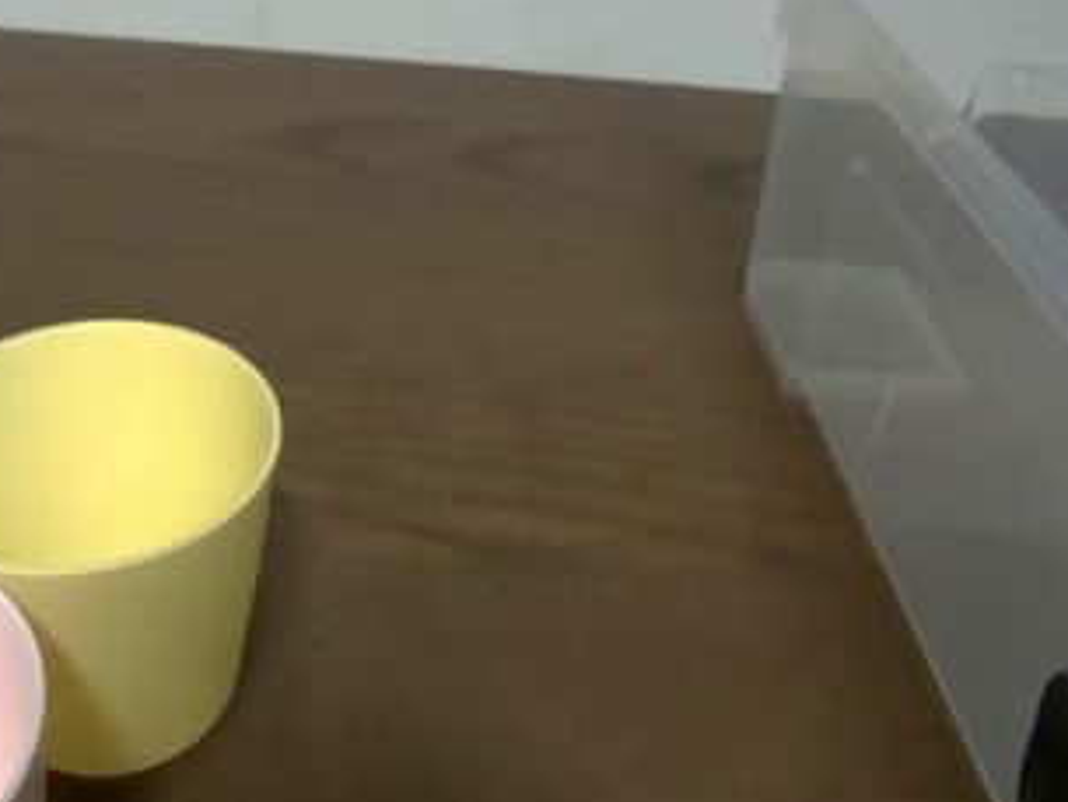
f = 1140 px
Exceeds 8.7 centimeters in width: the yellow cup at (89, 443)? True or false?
false
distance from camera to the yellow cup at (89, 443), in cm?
27.4 centimeters or so.
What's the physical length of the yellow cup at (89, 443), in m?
About 0.095 meters.
